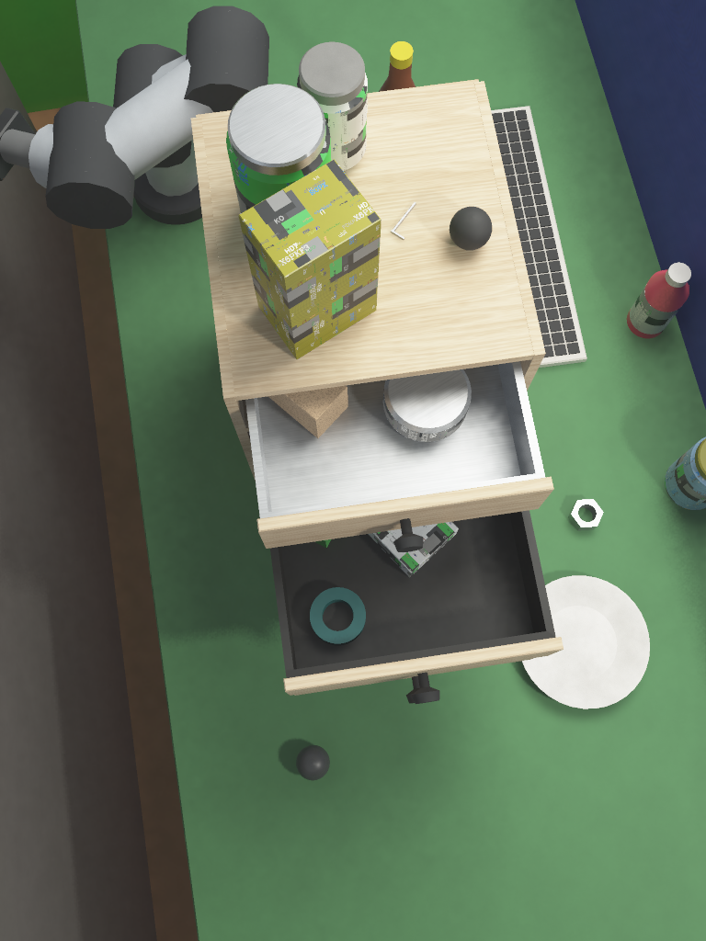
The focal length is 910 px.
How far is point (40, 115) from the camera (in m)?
2.30
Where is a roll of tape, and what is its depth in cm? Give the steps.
Position in the image: (332, 598)
Edges: (337, 587), (337, 645)
Span in the image = 645 - 587 = 58 px
Actual span: about 5.8 cm
Distance from the camera = focal length * actual span / span in the image = 910 * 5.8 / 58 = 91.0 cm
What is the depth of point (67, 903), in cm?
130.8
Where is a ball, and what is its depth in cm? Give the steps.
Position in the image: (313, 762)
Edges: (313, 745), (313, 779)
Span in the image = 779 - 745 = 34 px
Actual span: about 4.0 cm
Distance from the camera = focal length * actual span / span in the image = 910 * 4.0 / 34 = 107.1 cm
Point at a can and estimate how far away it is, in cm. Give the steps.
Position in the image: (427, 404)
Edges: (385, 414), (470, 402)
Span in the image = sqrt((470 - 385)^2 + (414 - 402)^2) = 86 px
Actual span: about 8.2 cm
Distance from the camera = focal length * actual span / span in the image = 910 * 8.2 / 86 = 86.8 cm
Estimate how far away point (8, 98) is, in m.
1.82
